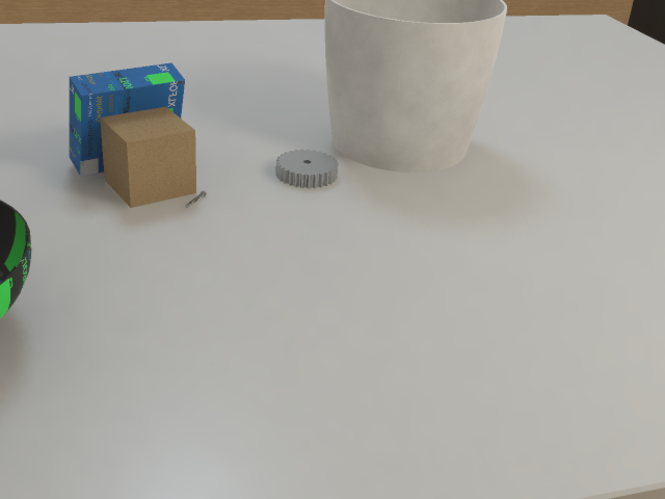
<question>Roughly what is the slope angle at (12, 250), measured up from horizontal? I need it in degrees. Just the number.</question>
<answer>59</answer>
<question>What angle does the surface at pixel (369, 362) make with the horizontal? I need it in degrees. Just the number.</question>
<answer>0</answer>
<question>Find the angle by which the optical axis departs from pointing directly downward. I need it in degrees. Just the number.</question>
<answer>60</answer>
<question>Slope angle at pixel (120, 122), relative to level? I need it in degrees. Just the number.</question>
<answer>0</answer>
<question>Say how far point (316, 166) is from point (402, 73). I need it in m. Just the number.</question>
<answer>0.104</answer>
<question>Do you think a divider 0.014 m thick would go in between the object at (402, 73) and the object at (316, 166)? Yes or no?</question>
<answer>Yes.</answer>
